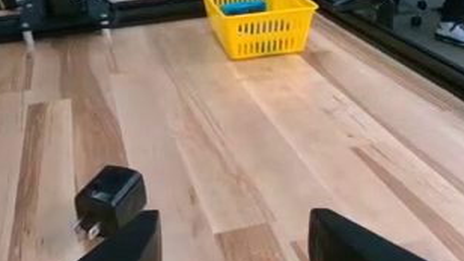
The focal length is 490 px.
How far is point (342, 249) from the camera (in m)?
0.09
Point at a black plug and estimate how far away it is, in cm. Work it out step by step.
Pixel: (113, 196)
Edge pixels: (77, 233), (137, 173)
Apparent size = sqrt((137 - 77)**2 + (233 - 173)**2) = 85 px
Real size ~ 5.6 cm
Distance = focal length * real size / apparent size = 490 * 5.6 / 85 = 32.3 cm
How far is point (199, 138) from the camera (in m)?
0.44
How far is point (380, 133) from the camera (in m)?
0.42
